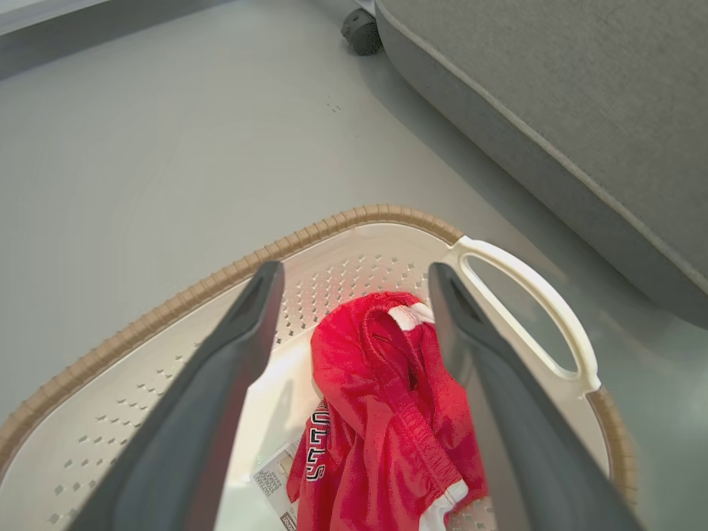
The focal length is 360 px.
> How far back from the lens is the spot at pixel [476, 500]?
10.5 inches
> How far back from the lens is the white handle @ [538, 294]?
8.0 inches
> How far back from the lens is the spot at pixel [400, 226]?
9.3 inches
> How far back from the lens is the label @ [273, 479]?
11.1 inches
> How far back from the lens is the spot at pixel [383, 84]?
19.5 inches
> How far back from the lens is the spot at pixel [270, 22]?
20.1 inches
> distance from camera to the spot at pixel [427, 507]?
9.3 inches
